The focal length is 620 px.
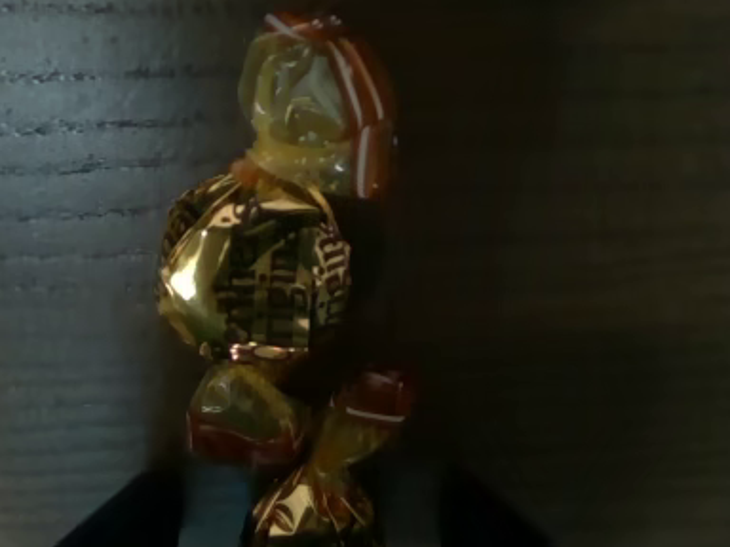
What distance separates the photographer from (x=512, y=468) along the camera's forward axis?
98 millimetres

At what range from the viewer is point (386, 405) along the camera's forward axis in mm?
81

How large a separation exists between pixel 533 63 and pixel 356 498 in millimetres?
59

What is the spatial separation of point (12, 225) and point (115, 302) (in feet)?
0.052

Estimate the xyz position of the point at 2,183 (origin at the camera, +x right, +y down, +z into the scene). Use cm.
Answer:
(-4.5, -1.1, 7.3)

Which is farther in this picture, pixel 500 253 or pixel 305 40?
pixel 500 253

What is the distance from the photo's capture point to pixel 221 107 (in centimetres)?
7.3

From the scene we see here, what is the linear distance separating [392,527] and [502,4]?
7.5 centimetres

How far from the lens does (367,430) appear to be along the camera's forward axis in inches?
3.18

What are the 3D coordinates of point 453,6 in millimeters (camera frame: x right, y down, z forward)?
(10, -31, 74)

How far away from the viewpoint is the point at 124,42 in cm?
7.0

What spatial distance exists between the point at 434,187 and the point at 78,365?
54 millimetres

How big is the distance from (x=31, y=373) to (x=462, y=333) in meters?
0.060

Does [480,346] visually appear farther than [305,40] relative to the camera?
Yes

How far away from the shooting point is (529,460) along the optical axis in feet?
0.320

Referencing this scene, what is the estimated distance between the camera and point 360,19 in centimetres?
7.3

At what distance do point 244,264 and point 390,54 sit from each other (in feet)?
0.101

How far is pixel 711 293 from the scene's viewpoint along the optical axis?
0.294ft

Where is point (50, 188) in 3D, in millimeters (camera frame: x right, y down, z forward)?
(-39, -11, 74)

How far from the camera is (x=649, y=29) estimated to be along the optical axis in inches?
3.00
